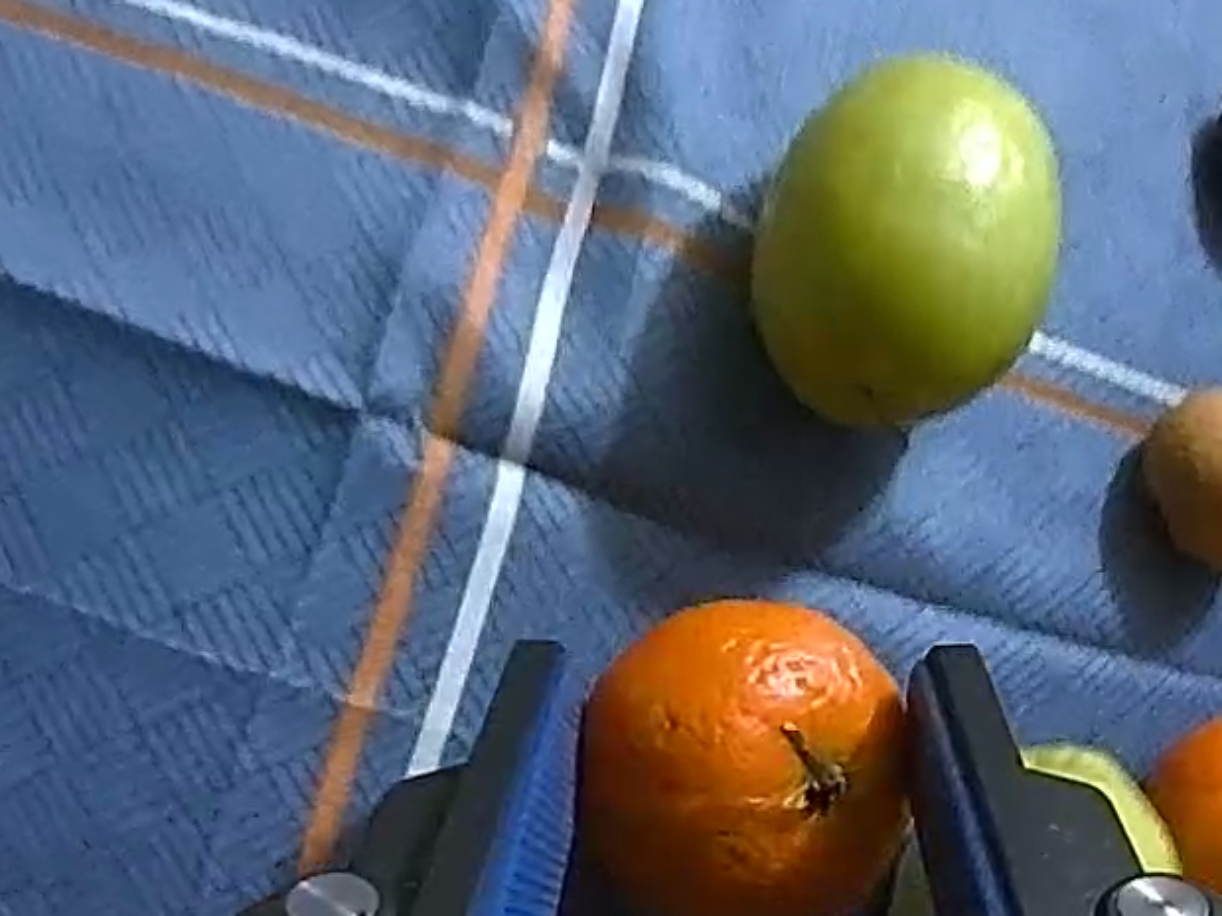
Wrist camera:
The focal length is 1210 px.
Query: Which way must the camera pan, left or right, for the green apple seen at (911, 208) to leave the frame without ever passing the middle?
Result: Left.
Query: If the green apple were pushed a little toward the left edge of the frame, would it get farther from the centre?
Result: No.
